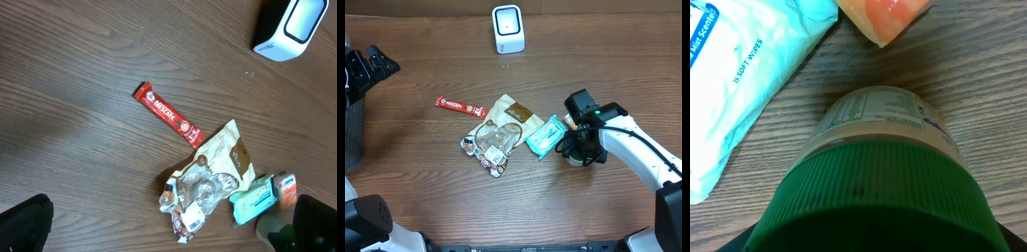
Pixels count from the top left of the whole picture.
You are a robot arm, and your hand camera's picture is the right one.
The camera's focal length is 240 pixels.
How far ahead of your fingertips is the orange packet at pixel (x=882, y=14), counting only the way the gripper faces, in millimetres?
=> 22 mm
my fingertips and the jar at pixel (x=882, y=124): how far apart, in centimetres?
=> 4.2 cm
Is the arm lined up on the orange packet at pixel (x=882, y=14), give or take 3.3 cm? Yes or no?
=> no
